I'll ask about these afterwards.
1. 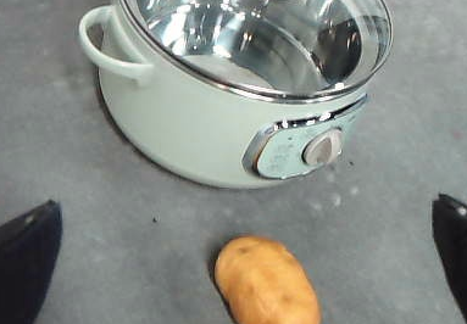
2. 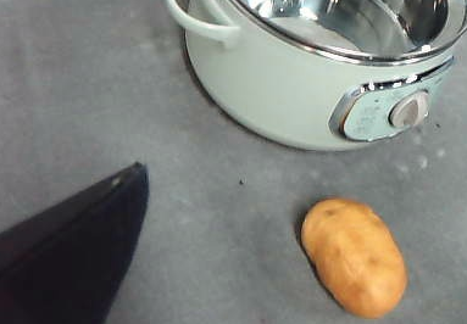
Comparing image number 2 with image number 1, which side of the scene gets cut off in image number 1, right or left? left
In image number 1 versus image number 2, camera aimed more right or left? right
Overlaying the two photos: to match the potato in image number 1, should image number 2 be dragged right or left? left
